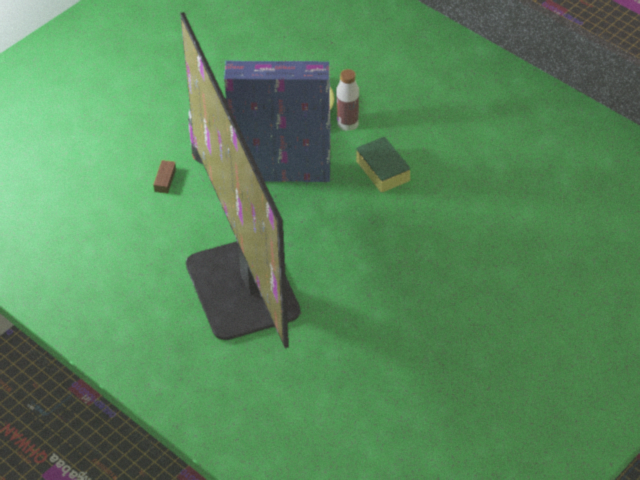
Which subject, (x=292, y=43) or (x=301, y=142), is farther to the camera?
(x=292, y=43)

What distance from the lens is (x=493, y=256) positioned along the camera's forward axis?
306.4 cm

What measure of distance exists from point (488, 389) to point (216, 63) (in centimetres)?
100.9

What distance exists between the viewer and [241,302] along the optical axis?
117.52 inches

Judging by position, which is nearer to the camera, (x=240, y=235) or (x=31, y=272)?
(x=240, y=235)

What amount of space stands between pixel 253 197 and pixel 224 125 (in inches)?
6.02

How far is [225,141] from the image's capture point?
2749mm

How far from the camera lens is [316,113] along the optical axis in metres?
3.055

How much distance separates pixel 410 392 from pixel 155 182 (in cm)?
69.8

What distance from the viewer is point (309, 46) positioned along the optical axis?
11.366 feet

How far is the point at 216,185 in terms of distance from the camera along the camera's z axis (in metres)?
2.958

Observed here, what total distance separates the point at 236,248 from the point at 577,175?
0.702 m

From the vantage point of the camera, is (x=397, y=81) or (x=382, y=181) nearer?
(x=382, y=181)

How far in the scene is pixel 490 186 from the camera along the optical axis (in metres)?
3.184

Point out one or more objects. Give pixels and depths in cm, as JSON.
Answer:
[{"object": "monitor", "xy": [246, 213], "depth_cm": 274.4}, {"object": "box", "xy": [283, 116], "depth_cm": 306.3}]

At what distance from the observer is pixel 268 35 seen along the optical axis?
3.490 m

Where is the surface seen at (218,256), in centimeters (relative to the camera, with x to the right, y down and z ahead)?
(-19.4, 3.2, 306.0)

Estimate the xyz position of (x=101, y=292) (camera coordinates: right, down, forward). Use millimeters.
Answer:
(-411, 99, 3019)
